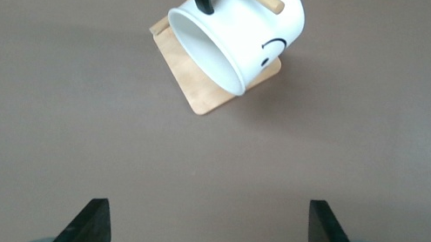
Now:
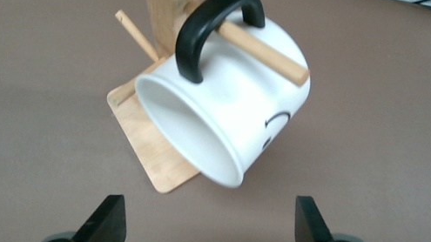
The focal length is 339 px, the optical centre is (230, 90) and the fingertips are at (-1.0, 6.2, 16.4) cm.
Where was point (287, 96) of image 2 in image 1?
[281, 25]
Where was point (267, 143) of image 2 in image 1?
[266, 62]
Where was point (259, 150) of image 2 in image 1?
[258, 66]
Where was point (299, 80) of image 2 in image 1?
[275, 9]
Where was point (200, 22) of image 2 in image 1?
out of view
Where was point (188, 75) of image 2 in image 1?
[202, 8]
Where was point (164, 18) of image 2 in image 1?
out of view
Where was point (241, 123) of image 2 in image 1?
[242, 45]
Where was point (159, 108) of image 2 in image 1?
[187, 36]
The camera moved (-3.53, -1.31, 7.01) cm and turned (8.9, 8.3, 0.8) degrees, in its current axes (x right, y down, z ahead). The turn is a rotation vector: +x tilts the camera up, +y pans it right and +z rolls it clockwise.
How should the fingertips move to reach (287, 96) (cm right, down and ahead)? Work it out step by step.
In image 1: (281, 25)
Lens distortion: small
Corrected for the turn = (281, 25) rotated by (-8.9, -8.3, -0.8) degrees = (230, 79)
Disparity in x = 230 − 287 = -57 px
Pixels from centre = 230 − 230 = 0 px
Depth = (focal length × move right − pixels from centre × move ahead) / disparity = (339 × (-3.53) − 0 × 7.01) / (-57) = (-1196.67 − 0) / (-57) = -1196.67 / (-57) = 21.0 cm
Right of the camera = (x − centre x) × depth / focal length = (287 − 230) × 21.0 / 339 = 3.5 cm
Down from the camera = (y − centre y) × depth / focal length = (96 − 90) × 21.0 / 339 = 0.4 cm
From the fingertips = (right, down, depth) − fingertips = (3.5, 0.4, 21.0) − (-1.0, 6.2, 16.4) = (4.5, -5.8, 4.6) cm
If I closed now, would that point be between the fingertips? no
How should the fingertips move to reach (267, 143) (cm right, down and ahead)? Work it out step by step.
In image 1: (266, 62)
Lens distortion: small
Corrected for the turn = (266, 62) rotated by (-8.9, -8.3, -0.8) degrees = (217, 115)
Disparity in x = 217 − 267 = -50 px
Pixels from centre = 217 − 230 = -13 px
Depth = (focal length × move right − pixels from centre × move ahead) / disparity = (339 × (-3.53) − (-13) × 7.01) / (-50) = (-1196.67 − (-91.13)) / (-50) = -1105.54 / (-50) = 22.1 cm
Right of the camera = (x − centre x) × depth / focal length = (267 − 230) × 22.1 / 339 = 2.4 cm
Down from the camera = (y − centre y) × depth / focal length = (143 − 90) × 22.1 / 339 = 3.5 cm
From the fingertips = (right, down, depth) − fingertips = (2.4, 3.5, 22.1) − (-1.0, 6.2, 16.4) = (3.4, -2.7, 5.7) cm
If I closed now, would that point be between the fingertips? no
